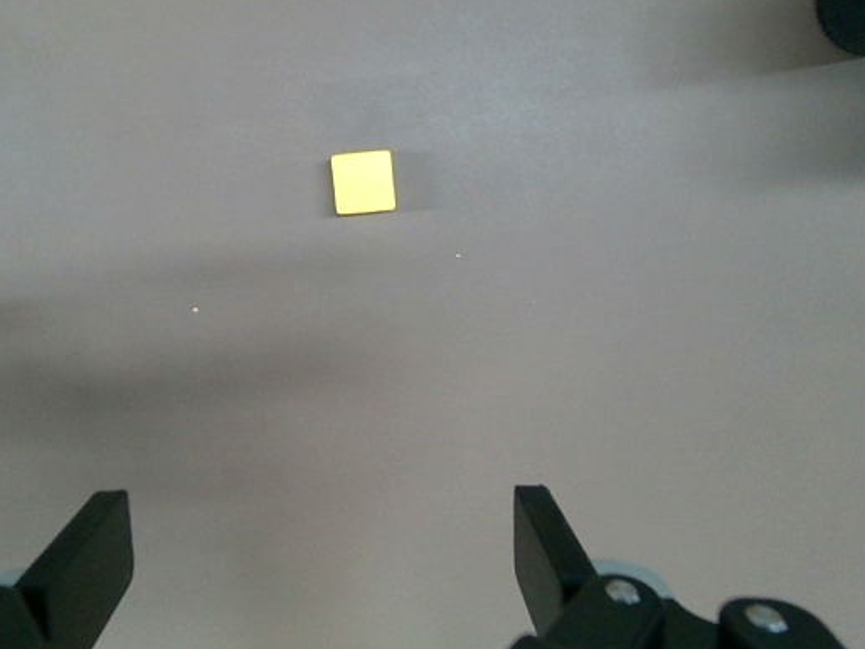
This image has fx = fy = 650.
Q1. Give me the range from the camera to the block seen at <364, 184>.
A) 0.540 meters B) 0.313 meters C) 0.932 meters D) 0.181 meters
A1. A)

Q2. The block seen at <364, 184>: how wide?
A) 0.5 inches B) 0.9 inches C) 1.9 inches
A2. C)

